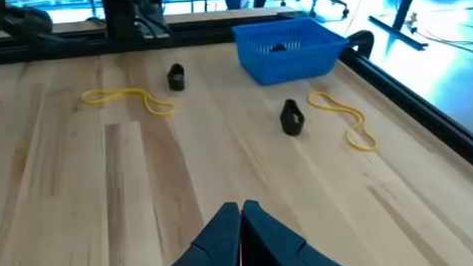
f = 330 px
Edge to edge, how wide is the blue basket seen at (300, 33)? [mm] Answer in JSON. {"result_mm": 164}
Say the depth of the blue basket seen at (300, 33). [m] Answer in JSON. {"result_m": 0.575}
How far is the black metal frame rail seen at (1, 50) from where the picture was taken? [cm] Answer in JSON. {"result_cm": 54.9}
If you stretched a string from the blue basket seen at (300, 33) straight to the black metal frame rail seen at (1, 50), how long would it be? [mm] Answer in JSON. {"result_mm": 516}
